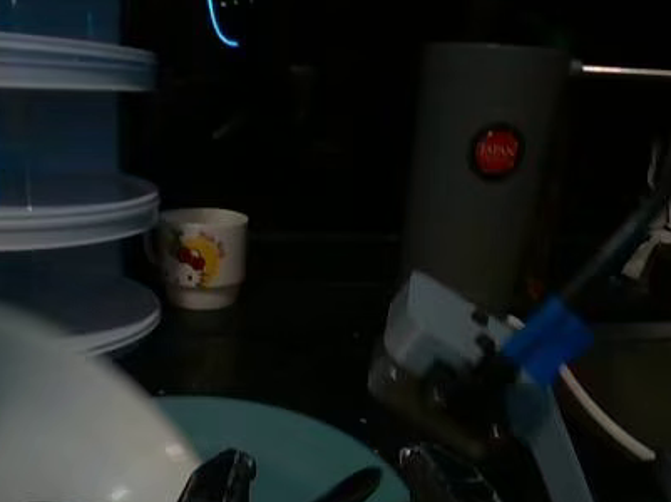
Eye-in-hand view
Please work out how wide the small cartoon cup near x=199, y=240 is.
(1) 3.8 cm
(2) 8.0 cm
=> (2)
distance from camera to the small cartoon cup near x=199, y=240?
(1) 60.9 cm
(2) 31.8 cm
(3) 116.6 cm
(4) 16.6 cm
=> (1)
